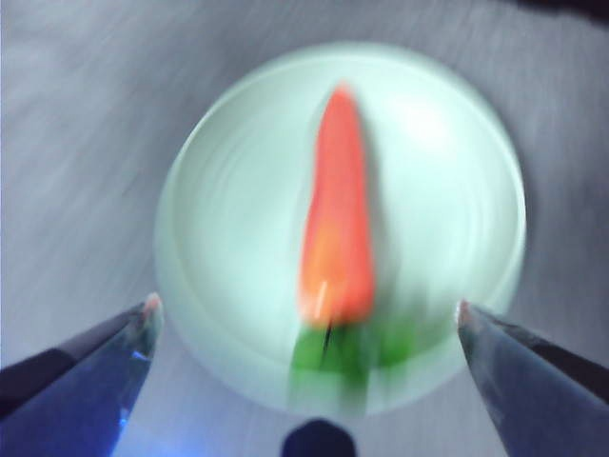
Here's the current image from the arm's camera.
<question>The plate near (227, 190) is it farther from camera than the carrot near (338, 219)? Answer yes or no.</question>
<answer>yes</answer>
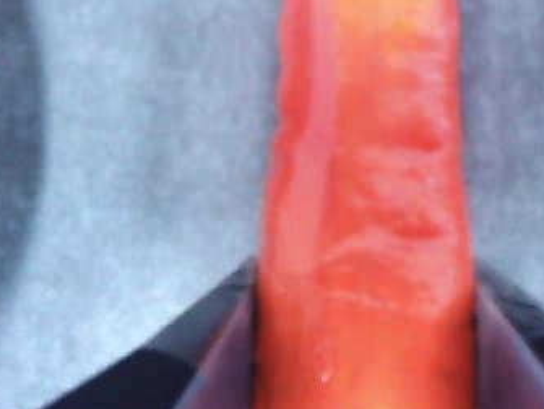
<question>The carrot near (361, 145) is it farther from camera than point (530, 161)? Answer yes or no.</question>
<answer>no</answer>
